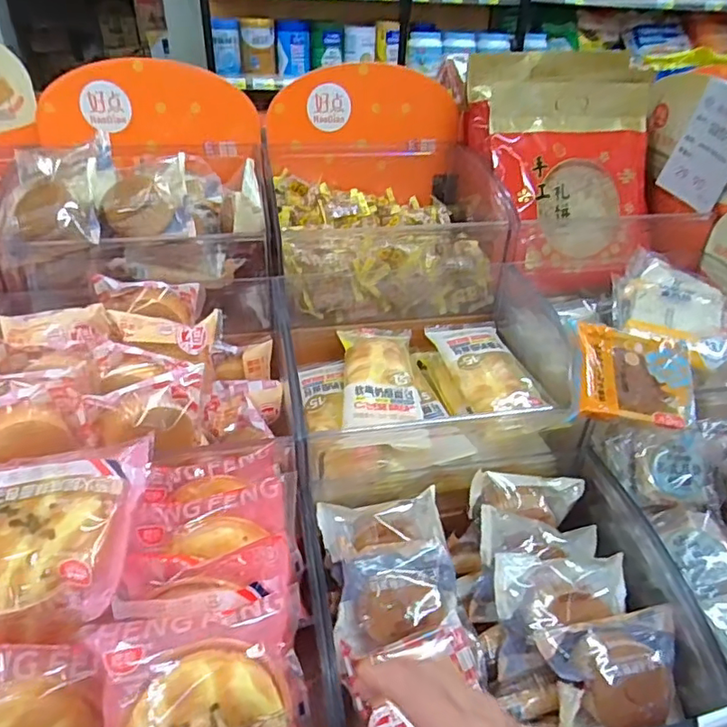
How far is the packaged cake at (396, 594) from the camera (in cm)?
49.5
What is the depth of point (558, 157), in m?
0.76
